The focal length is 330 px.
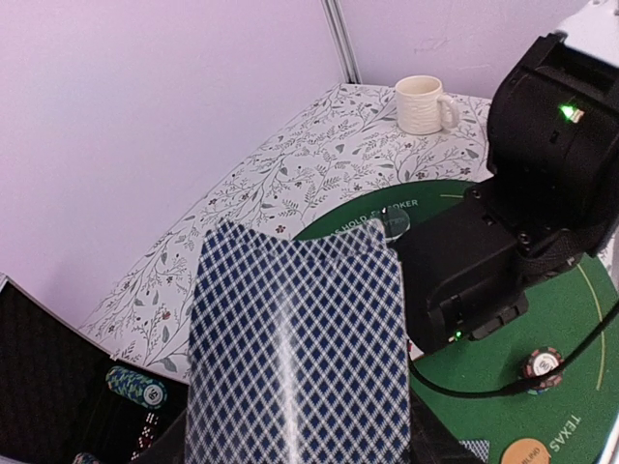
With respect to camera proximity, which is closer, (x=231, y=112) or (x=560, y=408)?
(x=560, y=408)

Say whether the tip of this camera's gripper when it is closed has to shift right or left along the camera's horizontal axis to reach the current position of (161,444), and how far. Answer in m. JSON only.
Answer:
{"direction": "left", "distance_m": 0.032}

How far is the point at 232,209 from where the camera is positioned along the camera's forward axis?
1.963 ft

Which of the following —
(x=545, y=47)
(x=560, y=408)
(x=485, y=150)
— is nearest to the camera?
(x=545, y=47)

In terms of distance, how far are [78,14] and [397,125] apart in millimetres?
624

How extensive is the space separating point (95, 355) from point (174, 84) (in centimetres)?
47.6

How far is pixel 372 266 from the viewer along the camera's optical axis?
3.70 inches

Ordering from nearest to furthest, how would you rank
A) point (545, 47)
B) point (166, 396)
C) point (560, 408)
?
point (545, 47)
point (560, 408)
point (166, 396)

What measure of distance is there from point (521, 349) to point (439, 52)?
66.9 cm

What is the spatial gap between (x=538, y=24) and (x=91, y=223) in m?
0.930

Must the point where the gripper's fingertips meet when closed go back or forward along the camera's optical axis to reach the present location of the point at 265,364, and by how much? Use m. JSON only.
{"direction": "back", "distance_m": 0.018}

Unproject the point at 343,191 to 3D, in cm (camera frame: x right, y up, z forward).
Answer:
(6.0, 5.9, 53.5)

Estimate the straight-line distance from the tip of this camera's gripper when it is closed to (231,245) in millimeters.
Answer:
52

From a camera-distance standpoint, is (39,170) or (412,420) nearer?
(412,420)

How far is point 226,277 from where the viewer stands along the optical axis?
0.291 ft

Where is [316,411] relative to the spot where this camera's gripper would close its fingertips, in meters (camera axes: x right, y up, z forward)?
(0.002, 0.009, -0.025)

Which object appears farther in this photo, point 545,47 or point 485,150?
point 485,150

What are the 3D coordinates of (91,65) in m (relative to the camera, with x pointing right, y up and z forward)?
(-0.353, 0.266, 0.415)

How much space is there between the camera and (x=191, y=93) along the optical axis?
568mm

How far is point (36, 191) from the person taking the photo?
40.8cm

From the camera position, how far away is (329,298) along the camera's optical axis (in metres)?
0.088

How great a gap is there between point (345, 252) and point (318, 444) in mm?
55

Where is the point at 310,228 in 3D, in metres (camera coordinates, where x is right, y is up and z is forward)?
(0.006, -0.001, 0.500)

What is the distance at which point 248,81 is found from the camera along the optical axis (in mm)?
653

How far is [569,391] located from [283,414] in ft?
1.100

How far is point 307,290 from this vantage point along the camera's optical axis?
0.089m

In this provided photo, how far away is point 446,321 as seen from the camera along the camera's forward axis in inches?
5.60
